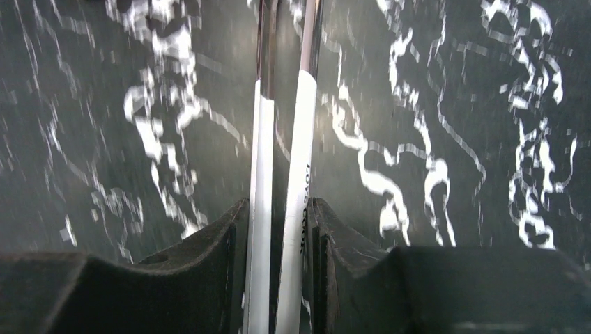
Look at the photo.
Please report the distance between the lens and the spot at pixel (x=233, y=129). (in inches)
8.4 inches
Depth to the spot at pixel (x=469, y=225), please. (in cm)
22.2 centimeters
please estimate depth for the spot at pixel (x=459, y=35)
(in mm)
230 millimeters
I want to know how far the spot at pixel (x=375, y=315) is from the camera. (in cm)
4.9 centimeters
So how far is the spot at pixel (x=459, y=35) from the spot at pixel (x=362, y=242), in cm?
21.5 centimeters
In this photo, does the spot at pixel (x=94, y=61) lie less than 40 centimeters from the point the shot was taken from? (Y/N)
Y
